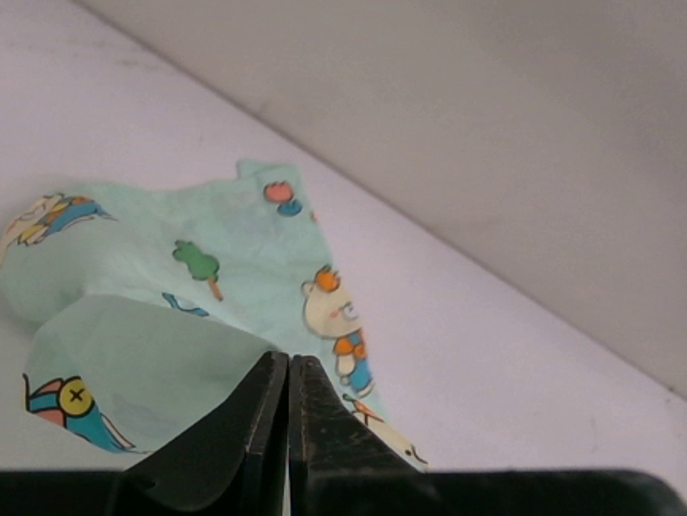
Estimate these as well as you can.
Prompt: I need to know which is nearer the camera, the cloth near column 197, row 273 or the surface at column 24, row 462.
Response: surface at column 24, row 462

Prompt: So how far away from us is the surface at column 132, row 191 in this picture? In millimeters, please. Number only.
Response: 507

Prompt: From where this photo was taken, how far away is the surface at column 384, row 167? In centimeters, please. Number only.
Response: 65.2

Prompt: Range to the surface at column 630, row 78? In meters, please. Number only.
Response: 0.522

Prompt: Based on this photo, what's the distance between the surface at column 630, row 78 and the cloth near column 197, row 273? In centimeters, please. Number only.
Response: 38.6

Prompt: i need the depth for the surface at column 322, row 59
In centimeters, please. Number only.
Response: 56.7

